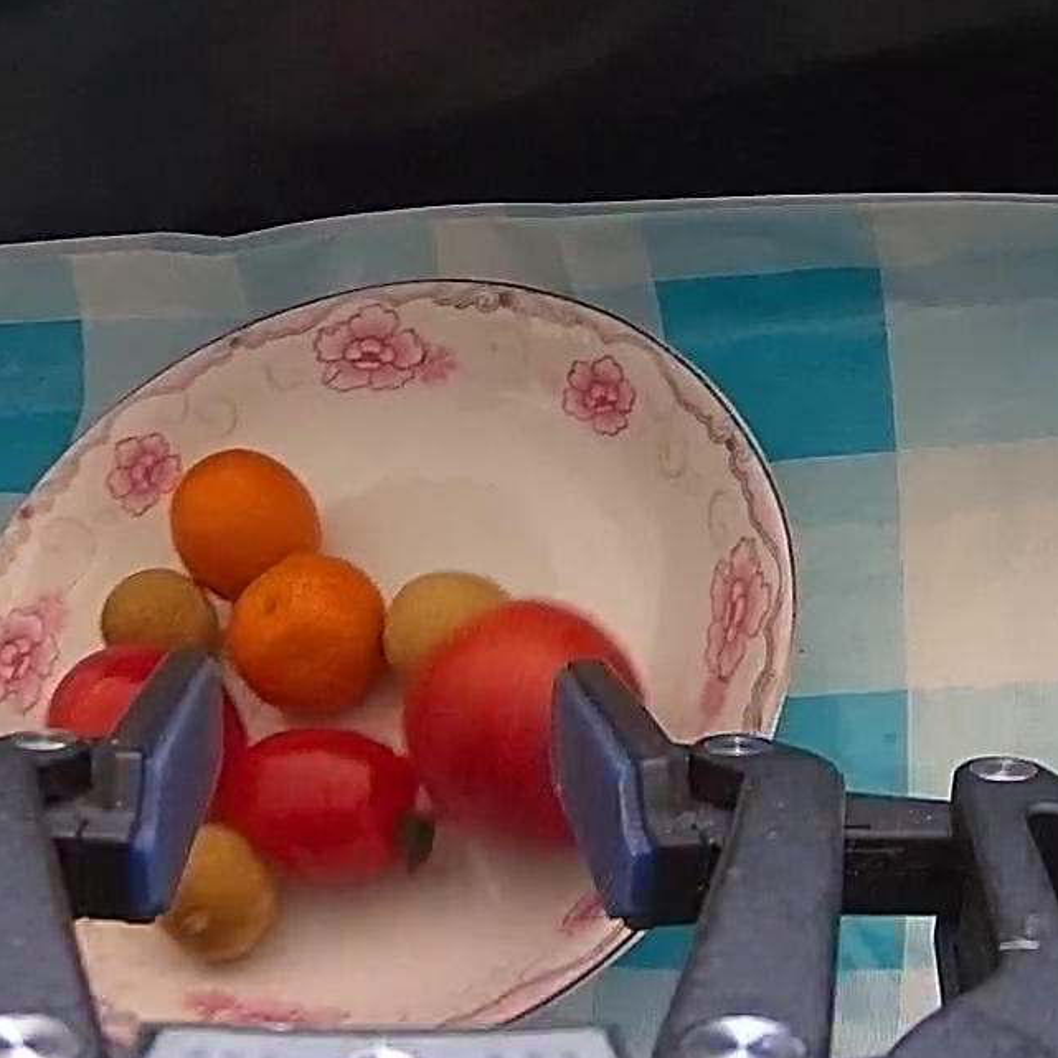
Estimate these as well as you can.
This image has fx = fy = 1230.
Is the horizontal gap from the oranges to the right edge bigger than half the image width? -> yes
Which arrow key, right or left, moves a cursor on this image from the red apple toward the tomato at (327, 801)? -> left
Sweeping the red apple closer to the oranges: fingers go on which side of the red apple, right or left, in the camera view? -> right
